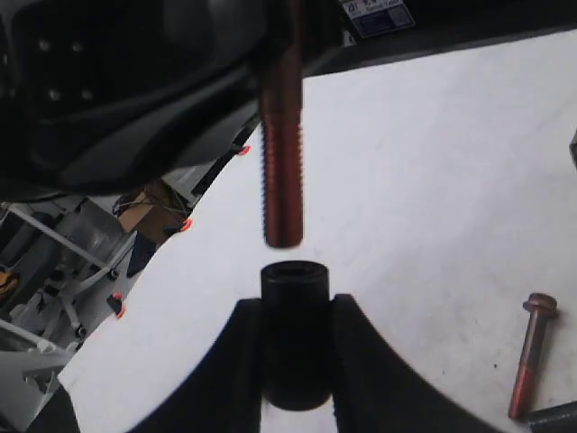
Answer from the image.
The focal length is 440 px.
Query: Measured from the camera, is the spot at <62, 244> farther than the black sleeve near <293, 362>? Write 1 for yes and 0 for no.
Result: 1
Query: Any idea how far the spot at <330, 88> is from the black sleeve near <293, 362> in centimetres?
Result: Roughly 59.3 cm.
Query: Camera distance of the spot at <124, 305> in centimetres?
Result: Roughly 62.5 cm.
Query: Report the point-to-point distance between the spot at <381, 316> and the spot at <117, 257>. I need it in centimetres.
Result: Roughly 275.7 cm.
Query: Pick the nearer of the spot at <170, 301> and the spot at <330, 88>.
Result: The spot at <170, 301>.
